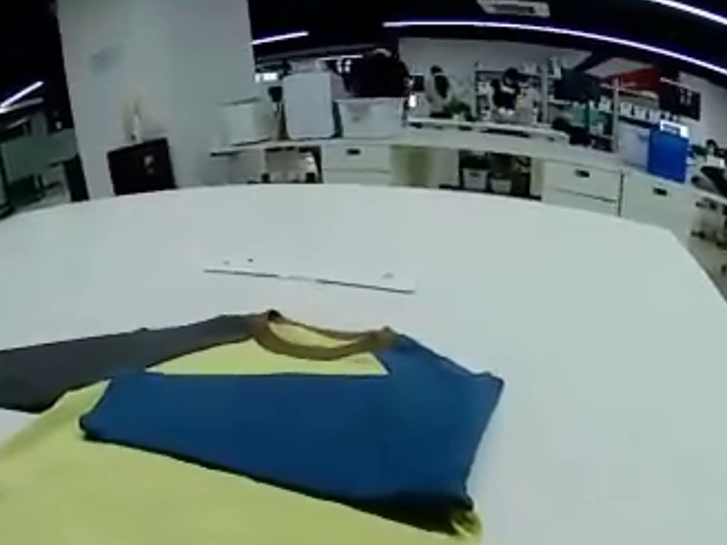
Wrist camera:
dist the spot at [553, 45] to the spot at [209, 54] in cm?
500.4 cm
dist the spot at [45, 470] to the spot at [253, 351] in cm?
20.8 cm
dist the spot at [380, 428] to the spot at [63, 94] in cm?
367.2 cm
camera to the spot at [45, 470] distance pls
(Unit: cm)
25.9 cm
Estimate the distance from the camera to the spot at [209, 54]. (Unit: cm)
298.2 cm
